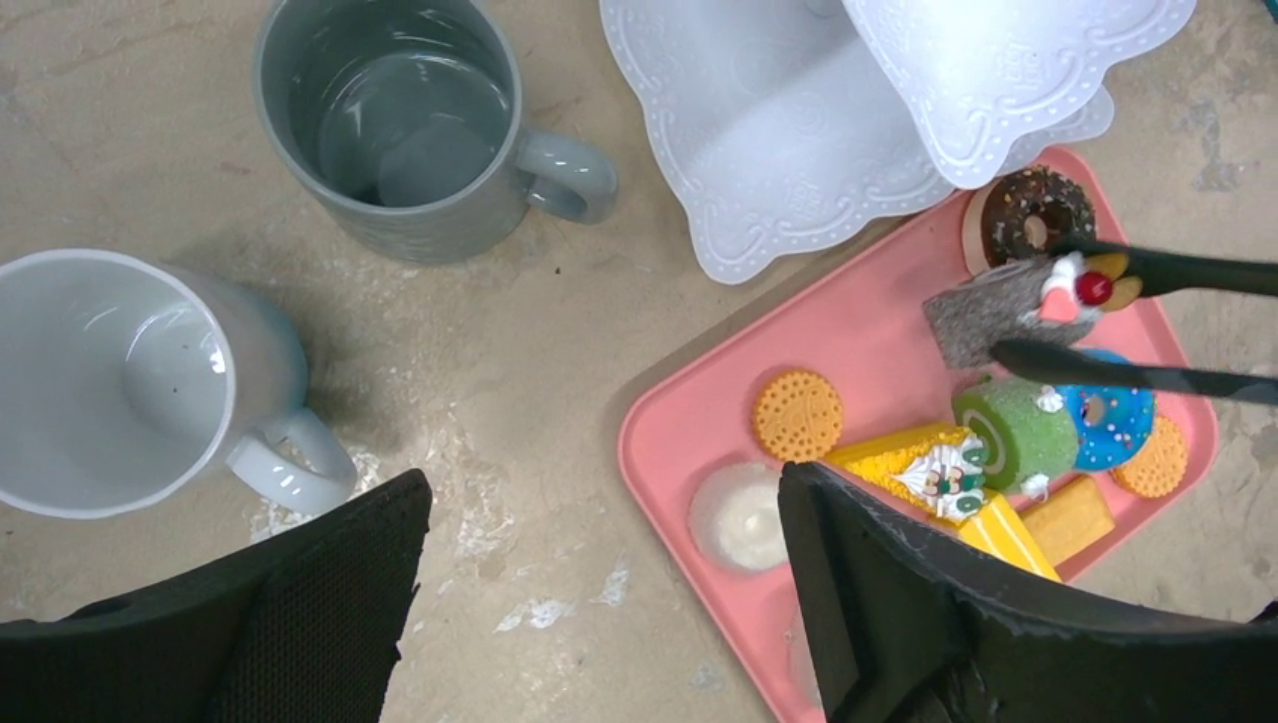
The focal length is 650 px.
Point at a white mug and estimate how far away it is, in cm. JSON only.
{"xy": [152, 360], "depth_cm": 28.2}
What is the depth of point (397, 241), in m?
0.255
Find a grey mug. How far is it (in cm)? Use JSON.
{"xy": [388, 91], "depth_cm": 28.3}
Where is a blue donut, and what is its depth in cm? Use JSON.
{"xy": [1111, 410], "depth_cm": 34.2}
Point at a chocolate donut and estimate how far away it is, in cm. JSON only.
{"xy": [1031, 207], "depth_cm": 32.9}
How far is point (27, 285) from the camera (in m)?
0.209
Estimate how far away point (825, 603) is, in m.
0.123
